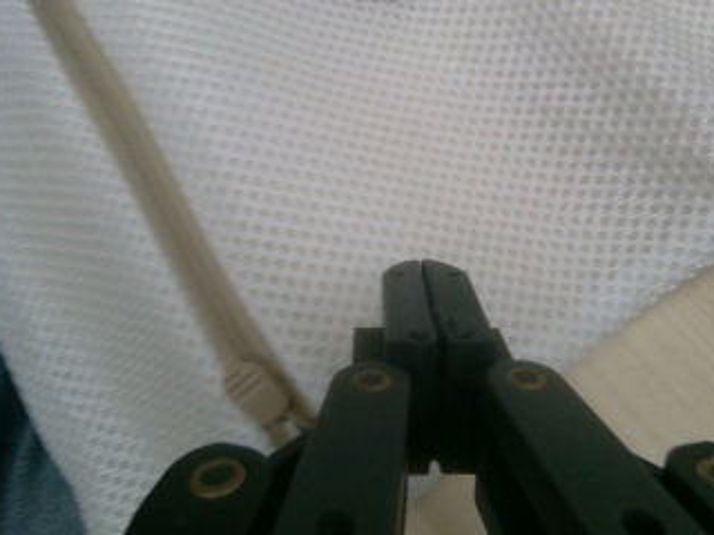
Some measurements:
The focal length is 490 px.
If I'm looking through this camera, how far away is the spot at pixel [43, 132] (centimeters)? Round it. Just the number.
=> 17
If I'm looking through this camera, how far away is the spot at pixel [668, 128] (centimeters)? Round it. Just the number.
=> 14
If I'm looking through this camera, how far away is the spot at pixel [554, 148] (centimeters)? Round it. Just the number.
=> 14
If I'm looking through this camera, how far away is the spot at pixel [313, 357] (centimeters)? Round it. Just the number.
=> 13
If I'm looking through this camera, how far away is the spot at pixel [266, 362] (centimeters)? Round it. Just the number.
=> 13
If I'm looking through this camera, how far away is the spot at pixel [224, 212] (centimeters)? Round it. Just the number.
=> 15
